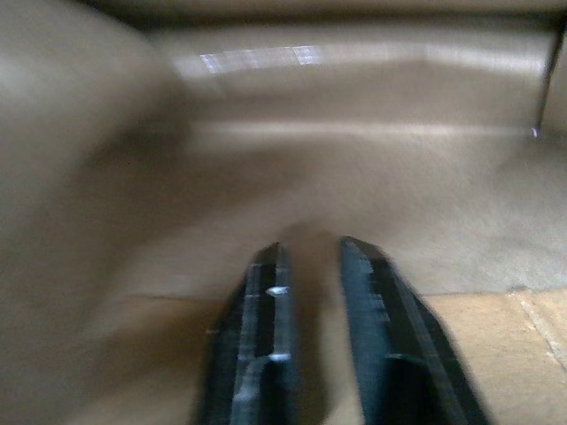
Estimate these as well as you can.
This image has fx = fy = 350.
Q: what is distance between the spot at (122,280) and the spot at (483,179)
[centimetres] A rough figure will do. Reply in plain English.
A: Measured in 3D, the distance from the spot at (122,280) to the spot at (483,179) is 13 cm.
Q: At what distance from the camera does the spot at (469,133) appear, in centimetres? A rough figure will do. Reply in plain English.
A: The spot at (469,133) sits 14 cm from the camera.
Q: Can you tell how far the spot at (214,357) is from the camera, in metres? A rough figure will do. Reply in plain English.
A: The spot at (214,357) has a depth from the camera of 0.06 m.
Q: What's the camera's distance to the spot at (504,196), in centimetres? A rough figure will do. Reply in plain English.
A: The estimated depth of the spot at (504,196) from the camera is 12 cm.
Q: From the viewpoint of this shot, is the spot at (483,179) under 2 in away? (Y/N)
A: N
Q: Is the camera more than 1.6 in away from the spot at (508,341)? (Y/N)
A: Y
